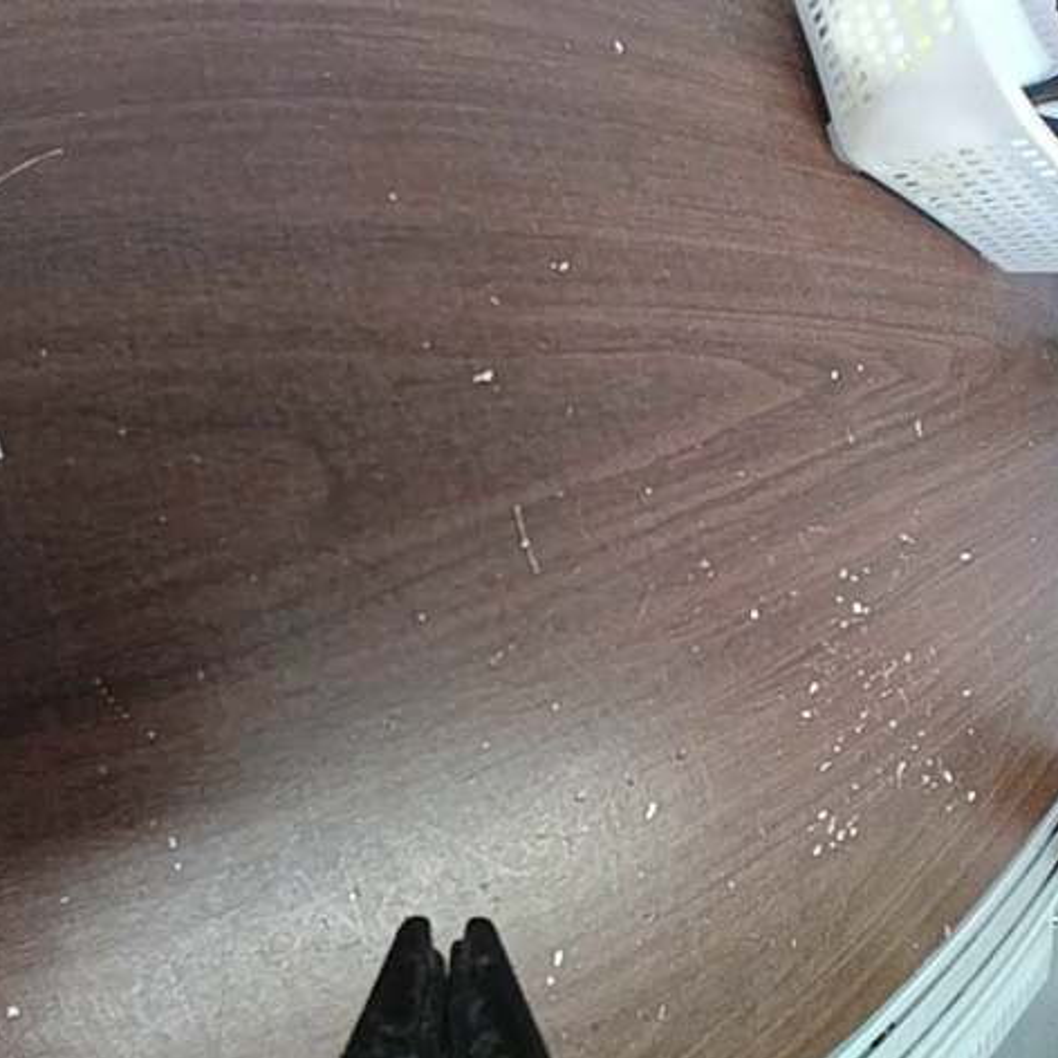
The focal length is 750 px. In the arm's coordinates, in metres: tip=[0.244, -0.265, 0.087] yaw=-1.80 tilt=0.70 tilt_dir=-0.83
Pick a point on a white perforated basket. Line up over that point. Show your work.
White perforated basket: at (924, 77)
Spot straight below the gripper: (298, 832)
Gap right in the picture: about 0.201 m
Gap up in the picture: about 0.250 m
Picture right, in the arm's axes = (cos(yaw), sin(yaw)) = (cos(-1.80), sin(-1.80)) = (-0.227, -0.974)
Picture up, in the arm's axes = (-sin(yaw), cos(yaw)) = (0.974, -0.227)
Move = gap right * picture right + gap up * picture up = 0.201 * (-0.227, -0.974) + 0.250 * (0.974, -0.227) = (0.198, -0.253) m
New position = tip + move = (0.244, -0.265) + (0.198, -0.253) = (0.442, -0.518) m
Distance to move = sqrt(0.198^2 + (-0.253)^2) = 0.321 m
Already lined up (within 0.02 m)? 0.321 >= 0.02, so no
